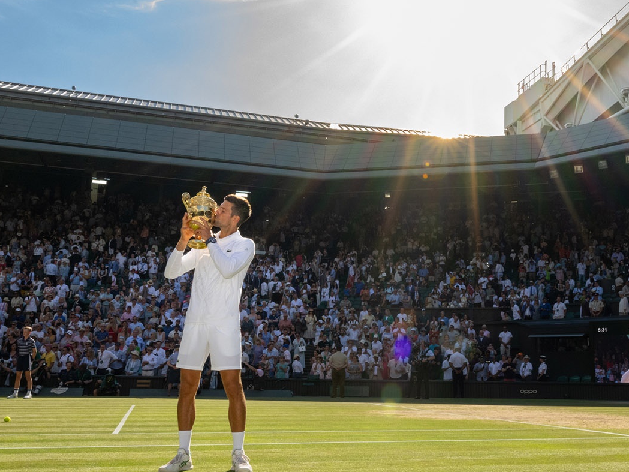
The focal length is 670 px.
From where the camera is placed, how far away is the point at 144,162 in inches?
1294

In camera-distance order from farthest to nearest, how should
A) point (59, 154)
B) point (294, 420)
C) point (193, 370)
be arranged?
point (59, 154) > point (294, 420) > point (193, 370)

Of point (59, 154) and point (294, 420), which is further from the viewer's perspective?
point (59, 154)

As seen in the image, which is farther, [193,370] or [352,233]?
[352,233]

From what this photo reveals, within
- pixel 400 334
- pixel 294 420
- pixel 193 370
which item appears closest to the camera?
pixel 193 370

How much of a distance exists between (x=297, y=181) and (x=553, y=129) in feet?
52.6

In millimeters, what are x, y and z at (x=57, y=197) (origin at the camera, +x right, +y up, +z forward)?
(-12998, 1968, 34156)

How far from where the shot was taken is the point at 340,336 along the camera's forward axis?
82.9 ft

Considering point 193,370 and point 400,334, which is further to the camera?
point 400,334

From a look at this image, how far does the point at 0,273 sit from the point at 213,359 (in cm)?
2354

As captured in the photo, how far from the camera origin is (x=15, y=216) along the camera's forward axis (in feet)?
104

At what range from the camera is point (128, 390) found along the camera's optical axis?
69.8 ft

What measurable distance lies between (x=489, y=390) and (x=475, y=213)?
1405cm

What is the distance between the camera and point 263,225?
117ft

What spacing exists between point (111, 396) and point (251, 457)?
16.1 meters

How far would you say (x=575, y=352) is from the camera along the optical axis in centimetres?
2614

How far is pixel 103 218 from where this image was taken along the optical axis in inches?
1307

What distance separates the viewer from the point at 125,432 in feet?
27.4

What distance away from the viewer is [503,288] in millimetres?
28715

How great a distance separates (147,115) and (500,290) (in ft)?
69.4

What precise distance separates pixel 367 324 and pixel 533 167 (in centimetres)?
1197

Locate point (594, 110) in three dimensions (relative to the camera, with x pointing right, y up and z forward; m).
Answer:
(14.82, 6.63, 35.71)

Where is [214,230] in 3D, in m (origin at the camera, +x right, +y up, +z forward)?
(-1.55, 0.09, 10.42)
